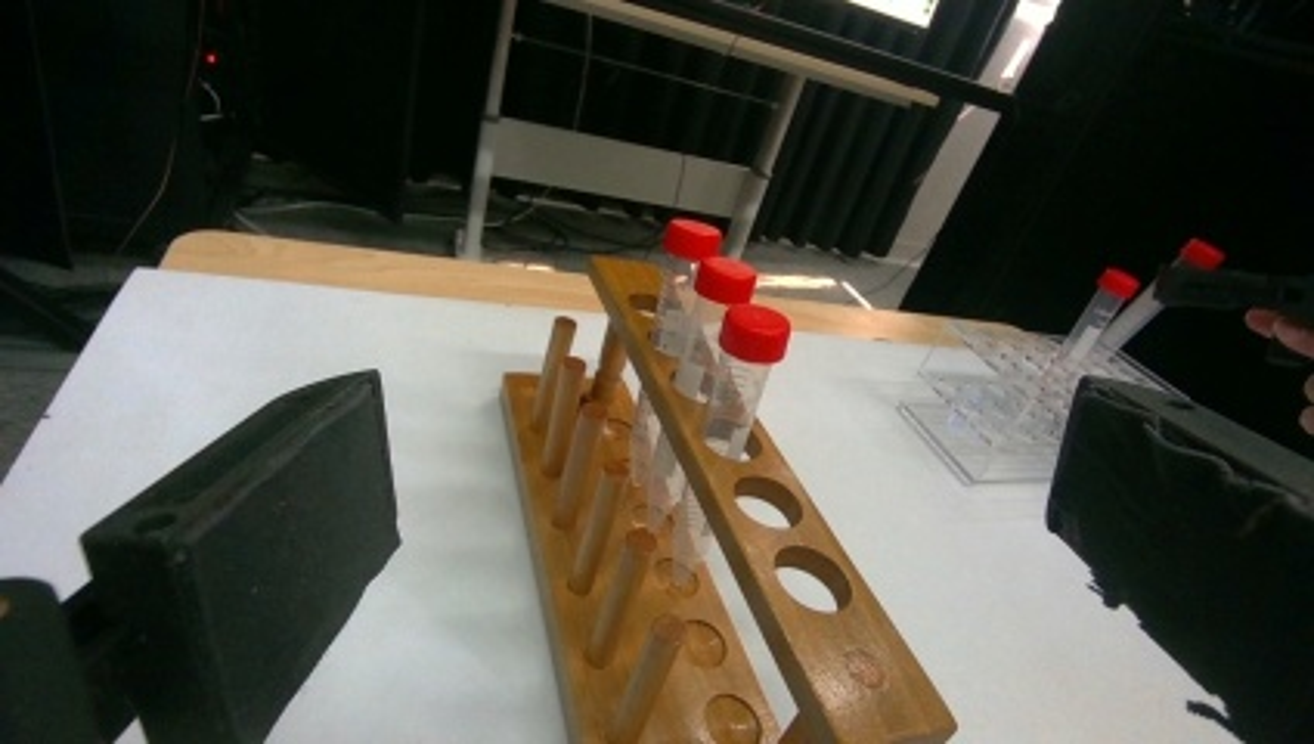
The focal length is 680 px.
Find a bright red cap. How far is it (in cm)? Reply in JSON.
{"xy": [726, 277], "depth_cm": 23.1}
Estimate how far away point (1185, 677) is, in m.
0.33
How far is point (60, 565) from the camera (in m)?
0.22
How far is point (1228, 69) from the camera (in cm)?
115.2
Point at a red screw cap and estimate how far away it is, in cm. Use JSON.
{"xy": [1114, 283], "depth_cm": 43.7}
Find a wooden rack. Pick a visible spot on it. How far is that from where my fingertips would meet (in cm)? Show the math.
Where the fingertips would meet: at (714, 417), depth: about 11.4 cm
Wooden rack: at (655, 671), depth: about 18.0 cm
Forward = object depth - fingertip depth = 18.0 - 11.4 = 6.6 cm
Right of the fingertips: about -1.0 cm
Down from the fingertips: about 7.2 cm
Straight-line distance = sqrt(forward^2 + right^2 + down^2) = sqrt(6.6^2 + (-1.0)^2 + 7.2^2) = 9.8 cm
